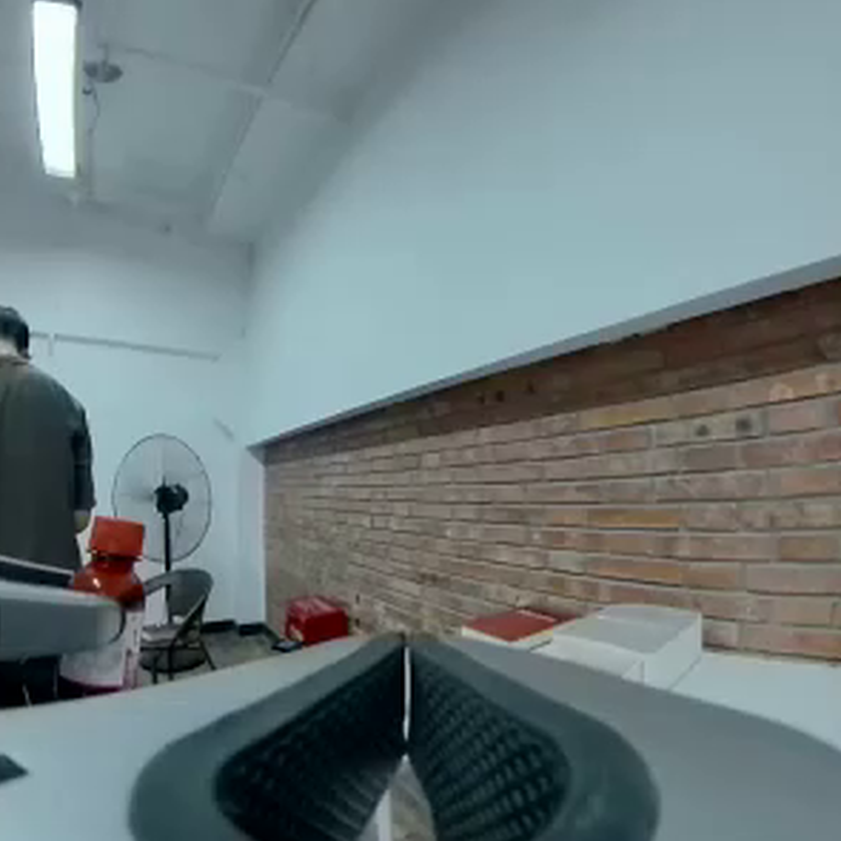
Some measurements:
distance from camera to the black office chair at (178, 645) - 66.6 in
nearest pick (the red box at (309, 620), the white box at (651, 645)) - The white box
